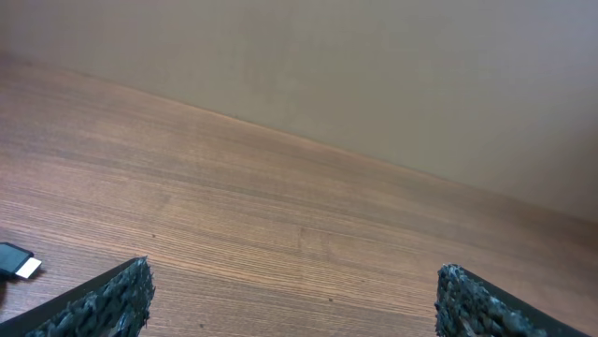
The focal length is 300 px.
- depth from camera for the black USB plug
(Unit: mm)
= 232
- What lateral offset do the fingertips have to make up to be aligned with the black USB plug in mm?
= left: 215
